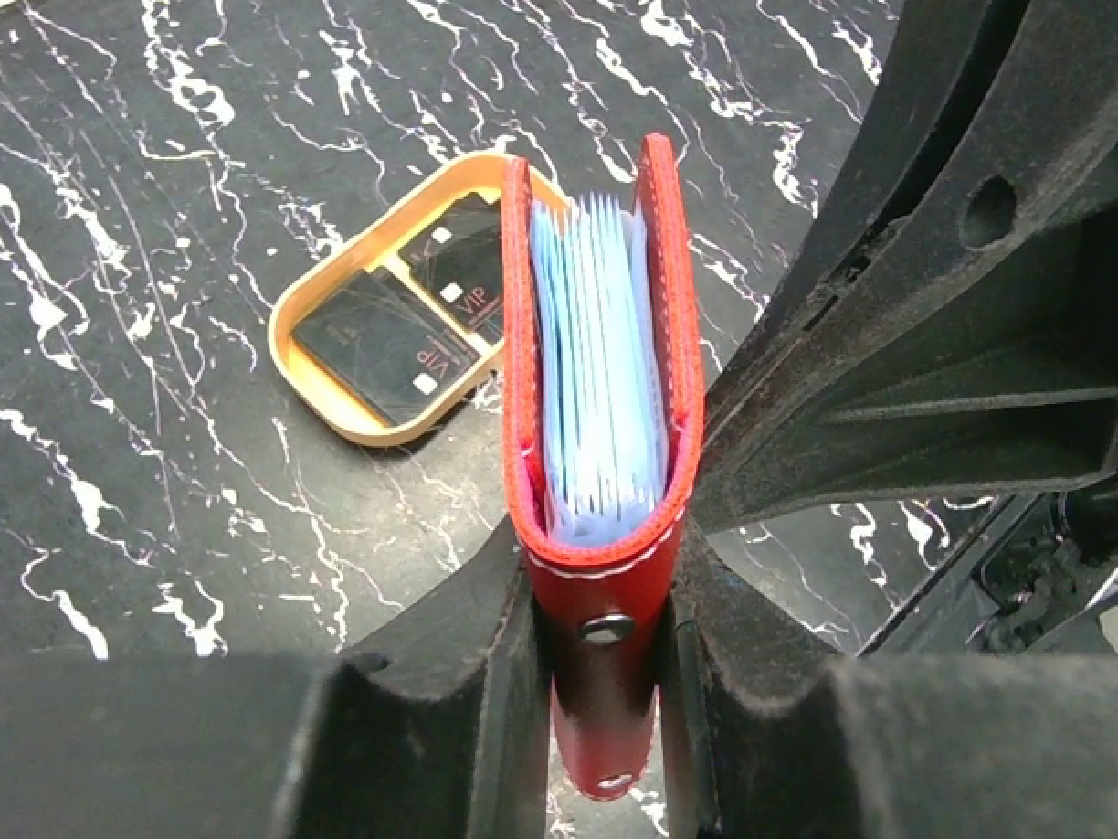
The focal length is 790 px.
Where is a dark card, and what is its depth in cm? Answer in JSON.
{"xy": [380, 340], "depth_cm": 44.9}
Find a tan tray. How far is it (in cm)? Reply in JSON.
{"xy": [472, 176], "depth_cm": 49.1}
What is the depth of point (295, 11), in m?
0.514
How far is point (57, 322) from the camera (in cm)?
42.9
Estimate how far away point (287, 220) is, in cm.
47.5
